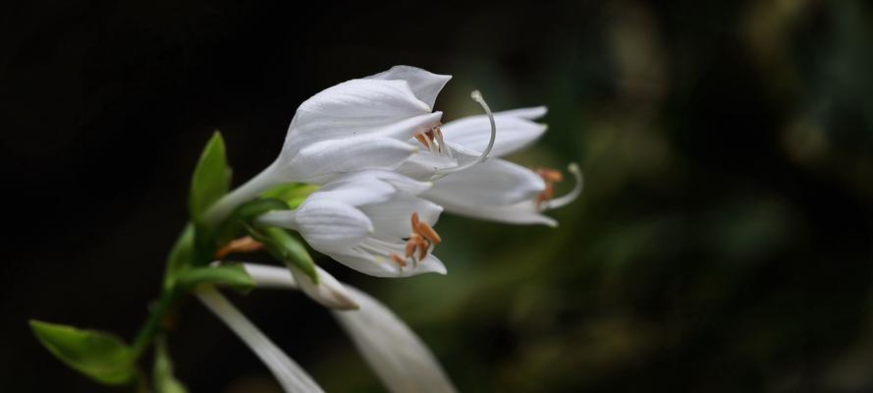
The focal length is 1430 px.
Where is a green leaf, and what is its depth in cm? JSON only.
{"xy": [88, 352], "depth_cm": 29.1}
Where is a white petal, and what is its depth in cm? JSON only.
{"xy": [359, 113], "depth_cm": 24.7}
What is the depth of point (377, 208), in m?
0.250
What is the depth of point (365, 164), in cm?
24.7
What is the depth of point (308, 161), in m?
0.254
